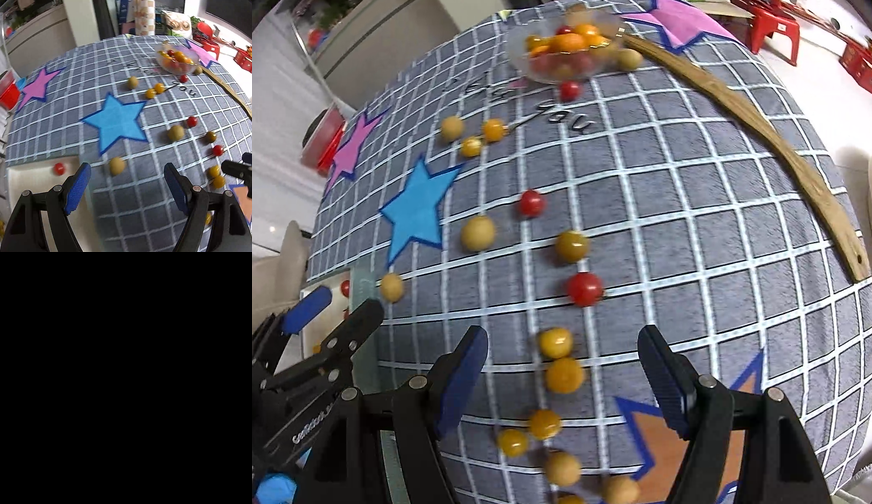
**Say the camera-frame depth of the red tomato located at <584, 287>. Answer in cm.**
15.3

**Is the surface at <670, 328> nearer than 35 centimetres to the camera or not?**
Yes.

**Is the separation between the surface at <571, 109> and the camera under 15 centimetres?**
No.

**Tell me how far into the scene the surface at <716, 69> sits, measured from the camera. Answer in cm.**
18.5

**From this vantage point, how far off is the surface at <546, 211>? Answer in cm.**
19.1

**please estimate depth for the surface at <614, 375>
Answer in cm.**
14.9

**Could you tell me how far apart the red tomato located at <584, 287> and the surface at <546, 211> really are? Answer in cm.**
7.0

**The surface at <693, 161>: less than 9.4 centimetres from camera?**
No.

